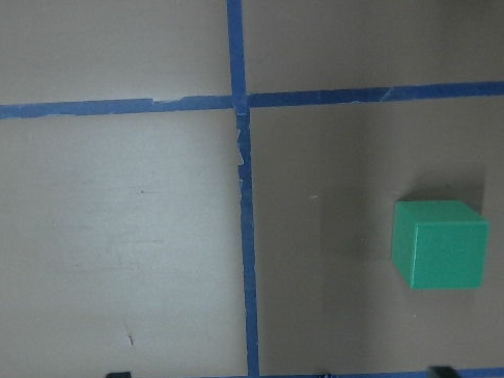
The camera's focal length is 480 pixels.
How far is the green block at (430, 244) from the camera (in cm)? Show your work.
Physical span ≈ 6.3 cm
Edge pixels: (393, 244), (486, 244)
Span in pixels = 486 − 393 = 93 px
Distance = focal length × physical span ÷ span in pixels = 480 × 6.3 ÷ 93 = 32.5 cm
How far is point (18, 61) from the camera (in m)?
0.339
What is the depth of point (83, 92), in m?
0.345
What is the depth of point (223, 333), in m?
0.406
